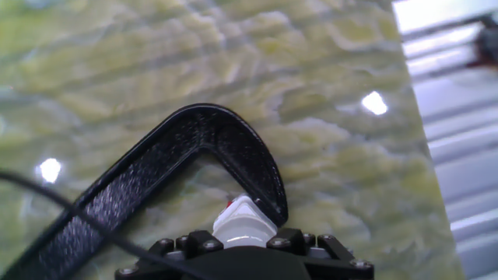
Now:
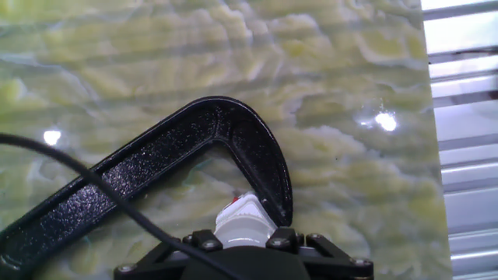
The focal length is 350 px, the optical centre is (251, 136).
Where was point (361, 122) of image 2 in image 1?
[343, 109]
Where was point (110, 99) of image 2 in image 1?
[91, 121]
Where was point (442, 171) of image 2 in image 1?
[430, 145]
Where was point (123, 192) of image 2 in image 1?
[116, 214]
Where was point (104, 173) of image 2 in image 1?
[95, 198]
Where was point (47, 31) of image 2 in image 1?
[20, 62]
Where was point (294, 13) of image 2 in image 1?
[265, 11]
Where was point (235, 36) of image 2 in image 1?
[208, 41]
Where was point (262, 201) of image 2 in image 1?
[256, 201]
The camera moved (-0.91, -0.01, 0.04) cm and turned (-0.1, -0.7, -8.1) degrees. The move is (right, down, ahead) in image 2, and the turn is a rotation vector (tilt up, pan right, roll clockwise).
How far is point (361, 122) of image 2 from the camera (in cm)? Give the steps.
In image 1: (343, 109)
Lens distortion: small
With the camera's turn undone = (343, 109) rotated by (0.1, 0.7, 8.1) degrees = (351, 122)
Disparity in x = 351 − 361 = -10 px
Pixels from centre = 351 − 251 = 100 px
Depth = (focal length × move right − pixels from centre × move ahead) ÷ disparity = (350 × (-0.91) − 100 × 0.04) ÷ (-10) = (-318.5 − 4) ÷ (-10) = -322.5 ÷ (-10) = 32.2 cm
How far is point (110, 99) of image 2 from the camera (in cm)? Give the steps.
In image 1: (91, 121)
Lens distortion: small
With the camera's turn undone = (91, 121) rotated by (0.1, 0.7, 8.1) degrees = (100, 98)
Disparity in x = 100 − 110 = -10 px
Pixels from centre = 100 − 251 = -151 px
Depth = (focal length × move right − pixels from centre × move ahead) ÷ disparity = (350 × (-0.91) − (-151) × 0.04) ÷ (-10) = (-318.5 − (-6.04)) ÷ (-10) = -312.46 ÷ (-10) = 31.2 cm
